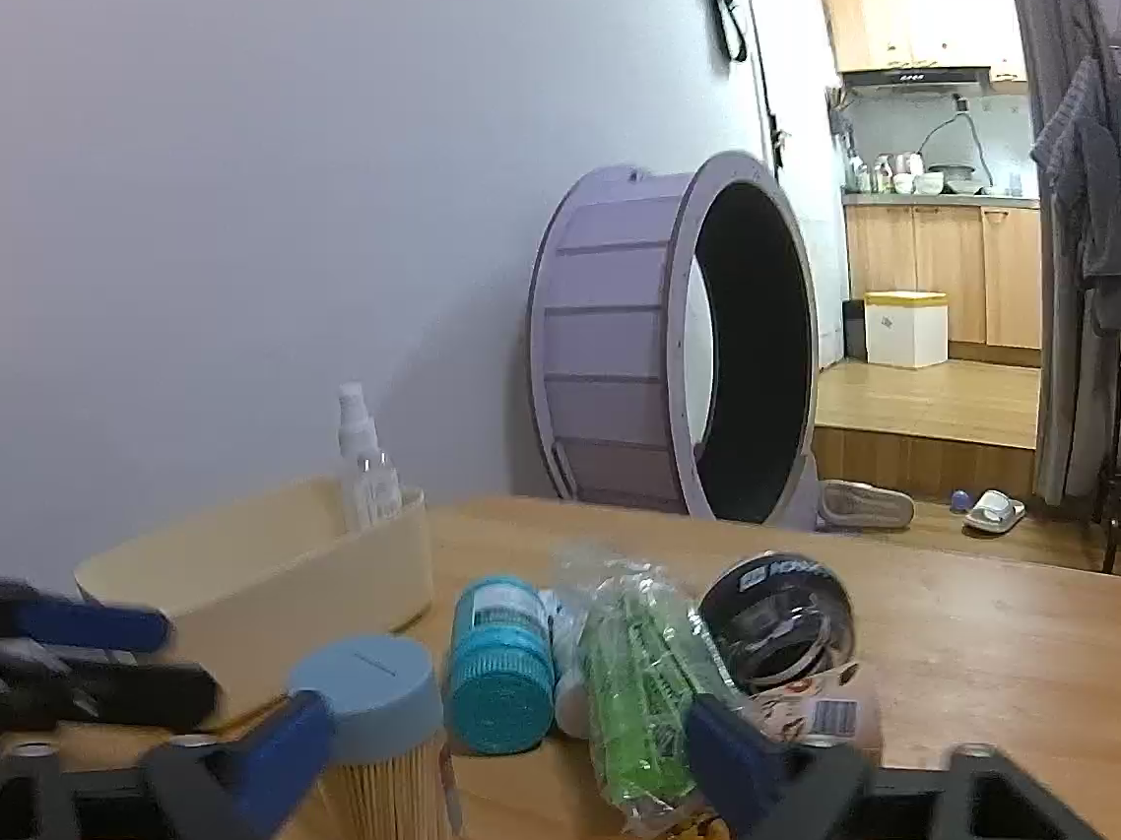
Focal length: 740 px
Question: How wide is the teal jar located at column 503, row 677, for grasping purposes?
Answer: Probably around 1.7in.

Question: What's the range from the camera to the lilac exercise wheel located at column 608, row 303?
Answer: Roughly 45.9in.

Question: Guess how far the teal jar located at column 503, row 677 is from the lens.
Answer: About 11.7in from the camera.

Question: What's the length of the vector from the lilac exercise wheel located at column 608, row 303 to the teal jar located at column 503, row 677?
Answer: ~38.8in

